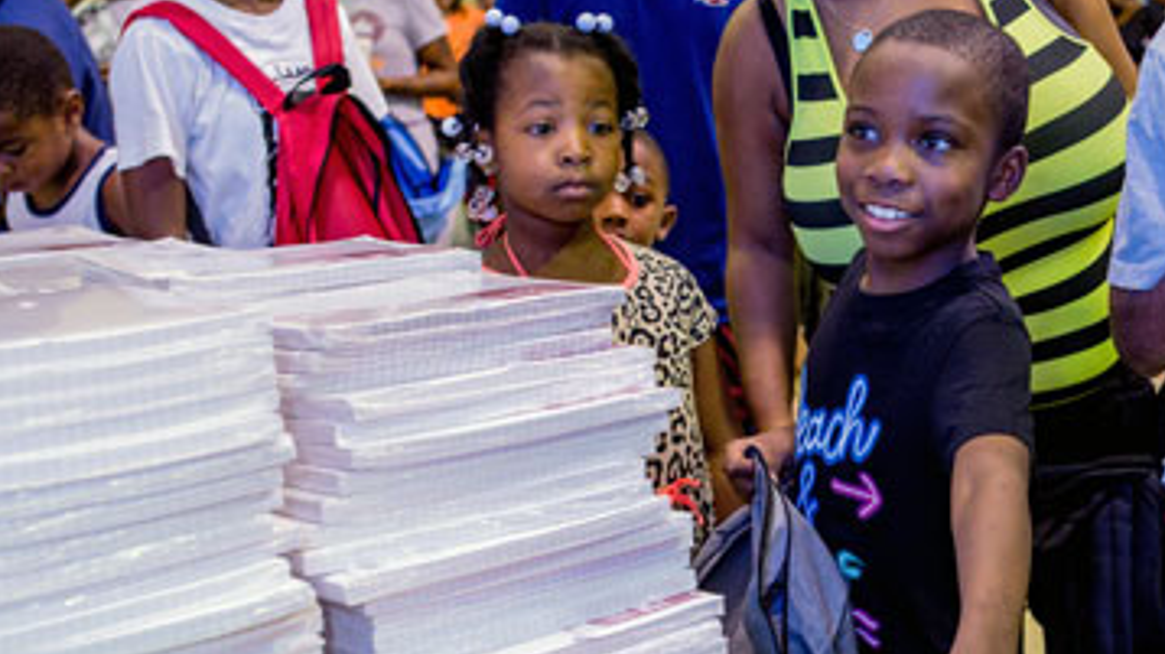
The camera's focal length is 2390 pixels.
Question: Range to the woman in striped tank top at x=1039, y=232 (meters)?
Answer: Around 2.47 meters

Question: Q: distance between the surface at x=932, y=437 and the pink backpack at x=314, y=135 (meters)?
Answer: Around 1.06 meters

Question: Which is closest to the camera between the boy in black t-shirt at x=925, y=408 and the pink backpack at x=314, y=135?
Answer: The boy in black t-shirt

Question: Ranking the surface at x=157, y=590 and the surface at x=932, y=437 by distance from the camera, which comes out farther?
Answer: The surface at x=932, y=437

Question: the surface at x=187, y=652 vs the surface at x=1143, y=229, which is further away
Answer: The surface at x=1143, y=229

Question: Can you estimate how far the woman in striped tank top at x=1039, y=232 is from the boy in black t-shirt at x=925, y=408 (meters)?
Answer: Around 0.38 meters

